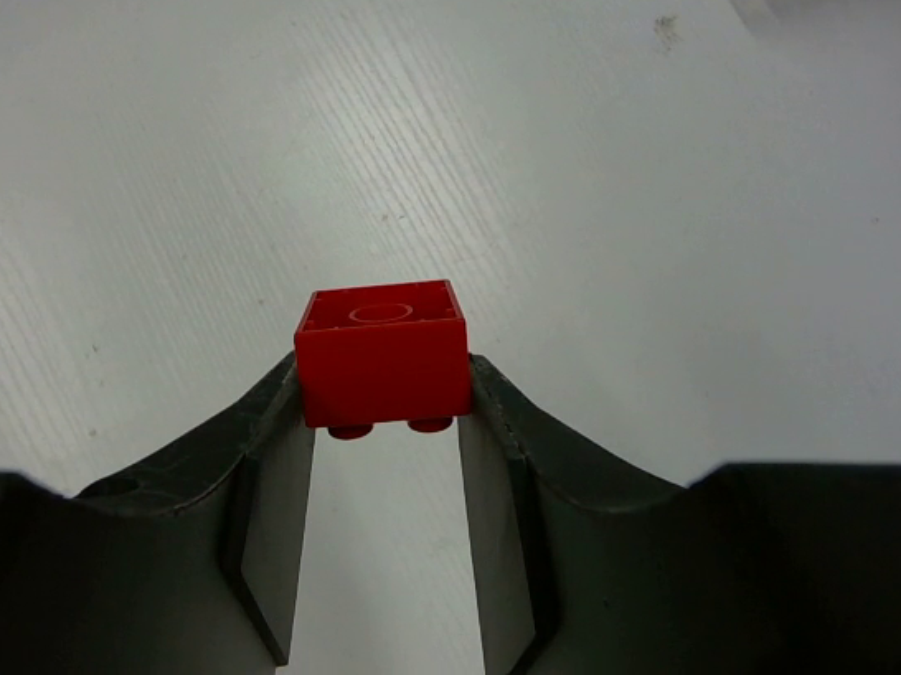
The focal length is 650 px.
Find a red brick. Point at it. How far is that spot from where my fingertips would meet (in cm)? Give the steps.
Where the fingertips would meet: pixel (385, 367), depth ≈ 14.9 cm
Red brick: pixel (382, 354), depth ≈ 11.9 cm
Ahead = object depth - fingertip depth = 11.9 - 14.9 = -3.0 cm
Right of the fingertips ≈ -0.1 cm
Down from the fingertips ≈ -0.7 cm
Straight-line distance = sqrt(ahead^2 + right^2 + down^2) = sqrt((-3.0)^2 + (-0.1)^2 + (-0.7)^2) = 3.1 cm
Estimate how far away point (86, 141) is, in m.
0.294
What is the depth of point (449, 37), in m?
0.319
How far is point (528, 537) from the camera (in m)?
0.074
